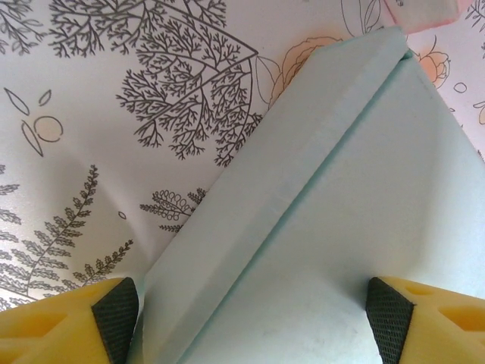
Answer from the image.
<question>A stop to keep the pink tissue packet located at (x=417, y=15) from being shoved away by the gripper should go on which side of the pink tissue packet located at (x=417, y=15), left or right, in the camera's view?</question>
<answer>right</answer>
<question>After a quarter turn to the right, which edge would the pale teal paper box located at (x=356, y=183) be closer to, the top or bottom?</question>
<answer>bottom</answer>
